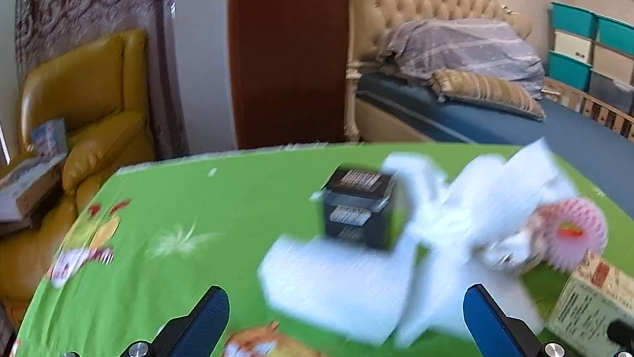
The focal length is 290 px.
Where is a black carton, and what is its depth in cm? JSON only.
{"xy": [357, 197], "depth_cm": 16.5}
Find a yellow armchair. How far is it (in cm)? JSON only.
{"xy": [108, 101], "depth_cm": 94.0}
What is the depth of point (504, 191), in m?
0.149
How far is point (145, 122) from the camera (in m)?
1.071
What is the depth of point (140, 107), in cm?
108.9
